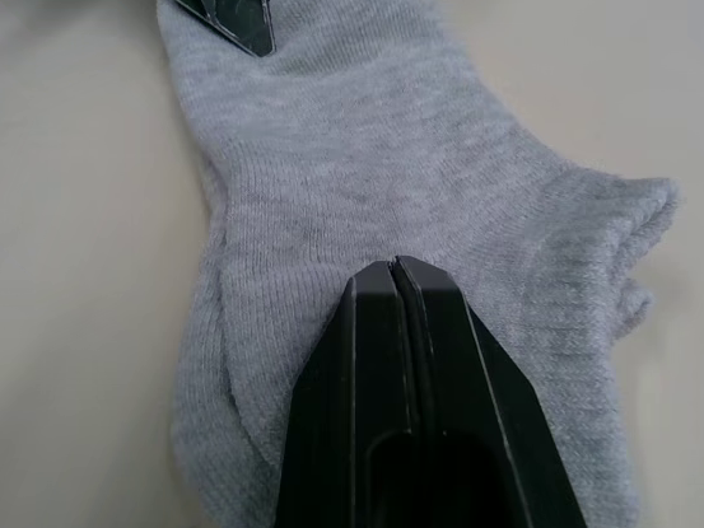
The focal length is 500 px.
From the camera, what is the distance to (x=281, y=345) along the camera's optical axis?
0.284 ft

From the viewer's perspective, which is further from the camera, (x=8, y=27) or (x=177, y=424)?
(x=8, y=27)

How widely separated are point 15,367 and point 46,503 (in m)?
0.028

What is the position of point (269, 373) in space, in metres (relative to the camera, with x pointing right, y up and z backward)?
(-0.014, -0.018, -0.084)

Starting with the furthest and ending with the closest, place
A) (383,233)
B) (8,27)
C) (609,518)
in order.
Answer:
(8,27)
(383,233)
(609,518)

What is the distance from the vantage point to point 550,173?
0.369ft

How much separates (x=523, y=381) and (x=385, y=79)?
0.298ft

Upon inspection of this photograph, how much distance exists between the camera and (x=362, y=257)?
10.0cm

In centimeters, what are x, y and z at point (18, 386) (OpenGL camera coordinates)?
(-6.4, -2.3, -9.7)

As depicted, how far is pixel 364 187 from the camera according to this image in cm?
11.2

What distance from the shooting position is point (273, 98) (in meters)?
0.127

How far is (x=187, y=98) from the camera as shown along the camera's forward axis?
0.125 m

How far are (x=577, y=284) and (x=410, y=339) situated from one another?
40mm

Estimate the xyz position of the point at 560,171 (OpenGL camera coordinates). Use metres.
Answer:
(0.047, 0.021, -0.112)

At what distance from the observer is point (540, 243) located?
0.098 m

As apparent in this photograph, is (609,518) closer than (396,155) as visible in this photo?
Yes

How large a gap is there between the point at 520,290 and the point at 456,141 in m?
0.043

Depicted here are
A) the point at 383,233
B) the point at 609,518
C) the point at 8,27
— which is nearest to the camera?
the point at 609,518

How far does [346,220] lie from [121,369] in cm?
5.2

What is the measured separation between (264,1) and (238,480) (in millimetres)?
118

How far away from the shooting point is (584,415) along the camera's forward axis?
7.8 centimetres

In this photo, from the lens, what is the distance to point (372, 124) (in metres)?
0.123

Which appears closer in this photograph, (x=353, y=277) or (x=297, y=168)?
(x=353, y=277)
